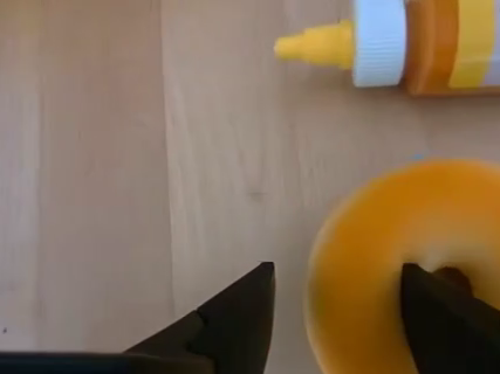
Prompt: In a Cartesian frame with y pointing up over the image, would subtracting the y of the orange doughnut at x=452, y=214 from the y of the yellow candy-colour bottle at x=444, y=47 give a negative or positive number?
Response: Positive.

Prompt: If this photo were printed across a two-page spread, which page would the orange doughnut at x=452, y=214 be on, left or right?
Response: Right.

